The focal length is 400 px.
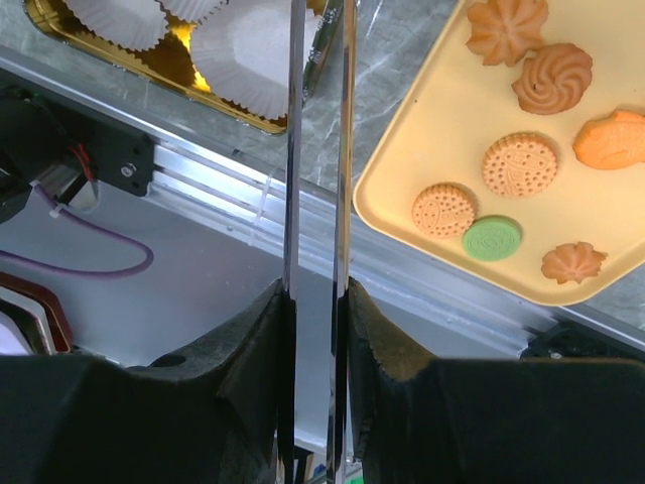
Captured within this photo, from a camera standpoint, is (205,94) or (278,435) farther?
(205,94)

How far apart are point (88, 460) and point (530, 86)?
10.63 inches

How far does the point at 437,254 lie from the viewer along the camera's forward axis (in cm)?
34.0

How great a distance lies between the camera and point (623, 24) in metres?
0.213

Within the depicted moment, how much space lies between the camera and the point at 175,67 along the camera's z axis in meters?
0.257

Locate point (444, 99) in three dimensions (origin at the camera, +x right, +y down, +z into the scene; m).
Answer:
(0.076, -0.093, 0.261)

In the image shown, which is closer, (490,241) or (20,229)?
(490,241)

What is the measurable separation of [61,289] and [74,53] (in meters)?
0.366

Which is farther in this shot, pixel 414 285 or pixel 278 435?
pixel 414 285

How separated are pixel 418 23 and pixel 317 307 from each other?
0.975ft

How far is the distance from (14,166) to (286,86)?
0.705 feet

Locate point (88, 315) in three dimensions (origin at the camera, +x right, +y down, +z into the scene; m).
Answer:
(-0.355, 0.110, 0.576)

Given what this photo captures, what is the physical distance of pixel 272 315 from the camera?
0.352 feet

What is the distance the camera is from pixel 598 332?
375 millimetres

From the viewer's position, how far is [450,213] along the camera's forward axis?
306mm

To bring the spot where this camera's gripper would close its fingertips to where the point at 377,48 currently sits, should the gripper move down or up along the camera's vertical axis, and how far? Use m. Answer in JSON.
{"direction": "up", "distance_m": 0.140}

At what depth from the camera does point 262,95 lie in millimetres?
270

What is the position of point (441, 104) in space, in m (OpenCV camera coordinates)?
(0.075, -0.090, 0.264)

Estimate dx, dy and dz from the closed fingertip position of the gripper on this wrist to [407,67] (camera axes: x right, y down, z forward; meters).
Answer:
(0.055, -0.130, 0.106)

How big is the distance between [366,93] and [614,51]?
14.5cm

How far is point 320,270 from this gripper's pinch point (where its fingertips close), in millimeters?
252

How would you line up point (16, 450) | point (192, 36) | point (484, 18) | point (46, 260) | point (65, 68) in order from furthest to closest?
point (46, 260) > point (65, 68) > point (192, 36) > point (484, 18) > point (16, 450)

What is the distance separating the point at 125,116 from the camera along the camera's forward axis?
1.081 feet

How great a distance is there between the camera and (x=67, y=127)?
0.337m

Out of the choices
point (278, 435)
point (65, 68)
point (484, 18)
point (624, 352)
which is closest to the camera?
point (278, 435)

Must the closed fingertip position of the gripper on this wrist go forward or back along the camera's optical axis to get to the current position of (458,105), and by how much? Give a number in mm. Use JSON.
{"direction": "forward", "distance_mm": 113}

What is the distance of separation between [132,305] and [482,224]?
0.450 m
